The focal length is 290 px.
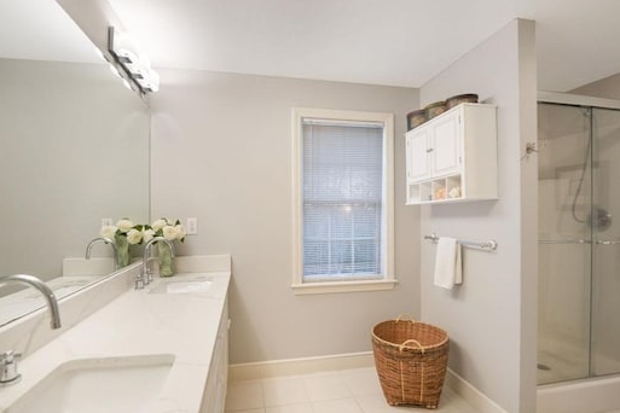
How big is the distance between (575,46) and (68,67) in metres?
2.83

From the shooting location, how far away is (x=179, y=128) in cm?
211

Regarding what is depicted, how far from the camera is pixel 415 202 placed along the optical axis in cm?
217

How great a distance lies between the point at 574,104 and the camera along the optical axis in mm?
1941

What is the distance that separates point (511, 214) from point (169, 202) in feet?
7.21

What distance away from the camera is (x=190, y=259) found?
2.09m

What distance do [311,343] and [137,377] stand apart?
1647 mm

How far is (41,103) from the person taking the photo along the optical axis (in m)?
1.05

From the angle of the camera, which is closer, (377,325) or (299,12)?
(299,12)

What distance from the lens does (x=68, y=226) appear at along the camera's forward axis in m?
1.20

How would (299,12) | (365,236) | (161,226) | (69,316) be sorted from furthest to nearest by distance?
(365,236) → (161,226) → (299,12) → (69,316)

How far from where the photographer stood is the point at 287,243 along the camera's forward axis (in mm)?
2261

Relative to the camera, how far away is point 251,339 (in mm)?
2187

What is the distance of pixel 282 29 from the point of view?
1709 mm

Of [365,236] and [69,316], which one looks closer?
[69,316]

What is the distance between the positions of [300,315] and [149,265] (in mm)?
1179

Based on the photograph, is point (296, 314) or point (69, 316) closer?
point (69, 316)

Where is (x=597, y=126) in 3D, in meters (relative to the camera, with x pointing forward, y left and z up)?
(2.10, -2.03, 0.56)

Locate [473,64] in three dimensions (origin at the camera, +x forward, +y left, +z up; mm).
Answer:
(1942, -1069, 929)

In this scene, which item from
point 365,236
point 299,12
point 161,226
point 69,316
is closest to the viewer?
point 69,316

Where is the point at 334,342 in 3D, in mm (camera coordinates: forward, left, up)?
(2312, -191, -1100)

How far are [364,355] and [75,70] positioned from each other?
102 inches

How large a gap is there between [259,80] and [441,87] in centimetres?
140
